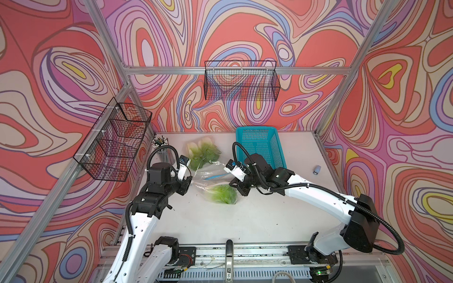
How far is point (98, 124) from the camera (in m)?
0.736
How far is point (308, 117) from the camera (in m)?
1.177
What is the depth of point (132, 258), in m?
0.410
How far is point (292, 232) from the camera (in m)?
0.828
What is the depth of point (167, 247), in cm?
63.1
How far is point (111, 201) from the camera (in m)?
0.826
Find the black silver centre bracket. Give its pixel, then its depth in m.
(229, 254), 0.715 m
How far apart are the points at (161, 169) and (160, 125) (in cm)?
77.2
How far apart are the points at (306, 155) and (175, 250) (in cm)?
89.5
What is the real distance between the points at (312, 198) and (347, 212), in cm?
8.5
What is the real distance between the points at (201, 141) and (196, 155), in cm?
12.1
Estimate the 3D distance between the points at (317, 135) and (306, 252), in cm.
82.3
